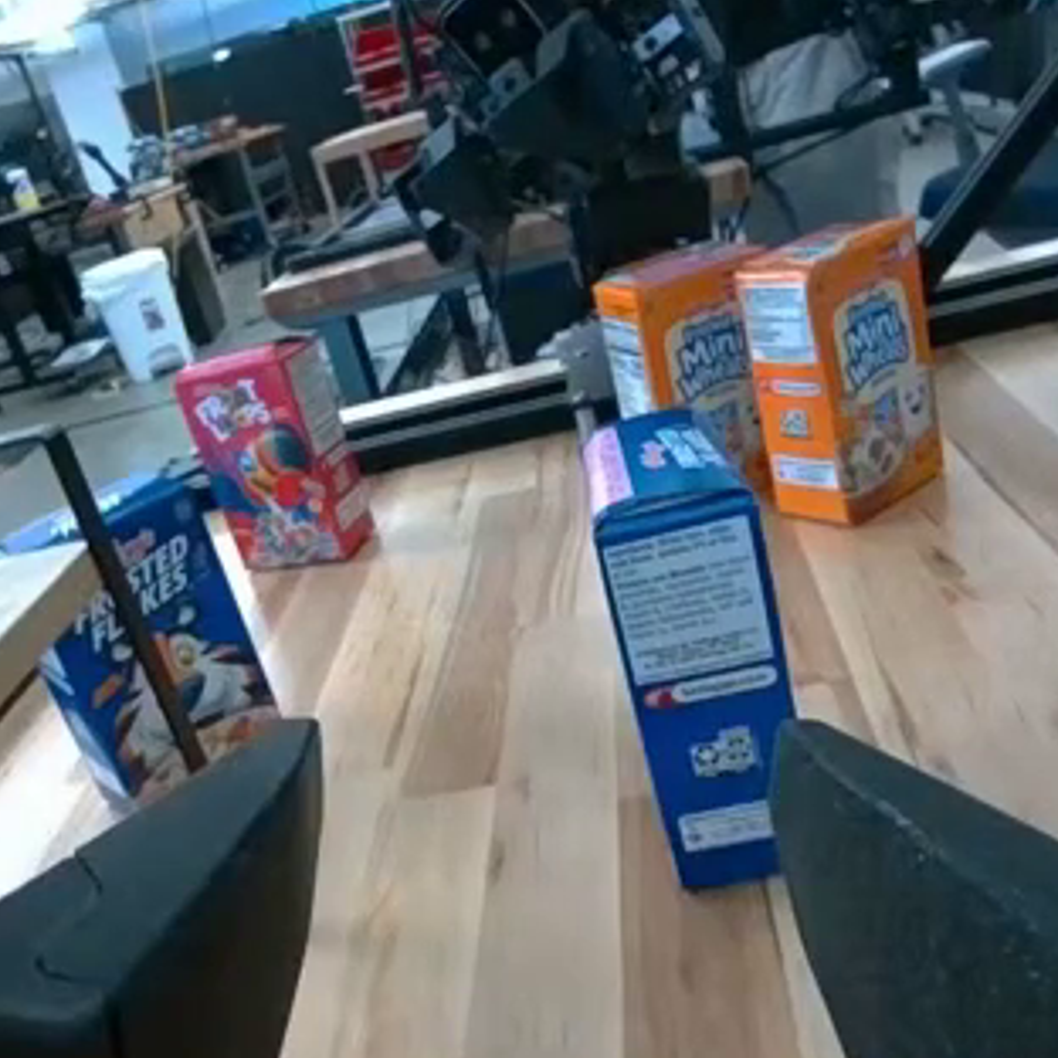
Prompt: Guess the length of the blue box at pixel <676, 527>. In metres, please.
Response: 0.138m

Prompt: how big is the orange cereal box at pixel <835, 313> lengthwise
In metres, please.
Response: 0.128m

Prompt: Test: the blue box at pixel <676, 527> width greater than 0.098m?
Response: no

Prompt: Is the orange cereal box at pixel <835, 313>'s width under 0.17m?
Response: yes

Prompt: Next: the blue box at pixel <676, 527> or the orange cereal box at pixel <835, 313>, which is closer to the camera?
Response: the blue box

